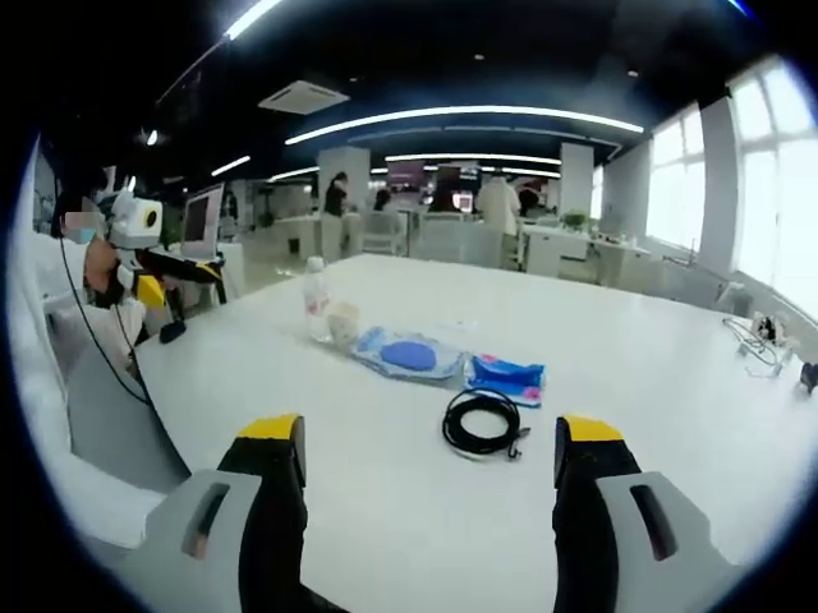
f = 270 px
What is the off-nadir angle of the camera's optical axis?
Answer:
67°
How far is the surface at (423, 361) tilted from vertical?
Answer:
87°
